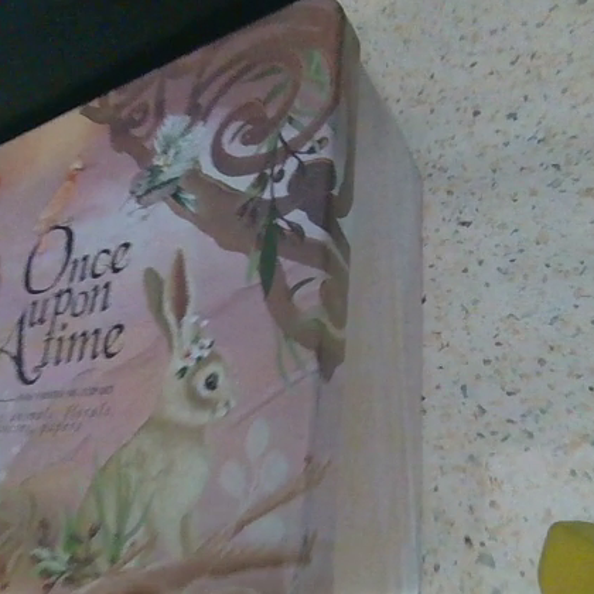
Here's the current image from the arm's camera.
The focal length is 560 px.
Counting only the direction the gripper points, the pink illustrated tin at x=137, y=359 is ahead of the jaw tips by 6.6 centimetres.
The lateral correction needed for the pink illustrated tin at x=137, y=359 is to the left.
